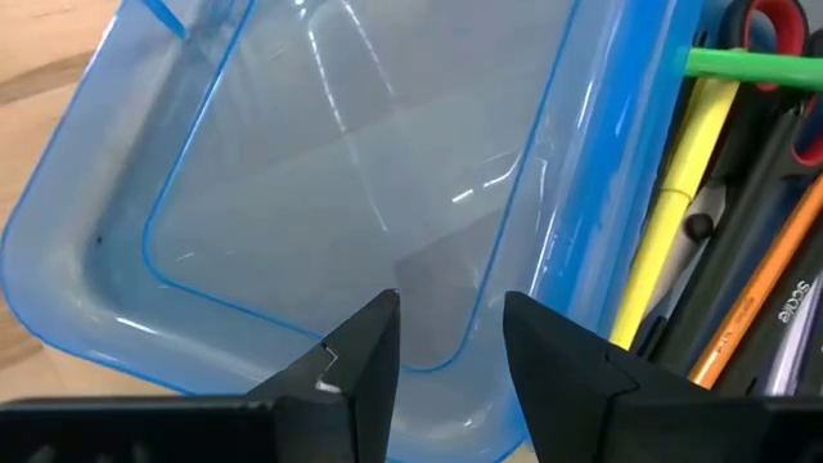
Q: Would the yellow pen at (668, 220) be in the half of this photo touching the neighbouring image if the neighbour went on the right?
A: Yes
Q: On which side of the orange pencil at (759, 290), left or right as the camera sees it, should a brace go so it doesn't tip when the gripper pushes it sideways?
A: Right
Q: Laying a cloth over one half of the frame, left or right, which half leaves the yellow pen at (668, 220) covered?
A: Right
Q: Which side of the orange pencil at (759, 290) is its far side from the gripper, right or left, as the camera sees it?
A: Right
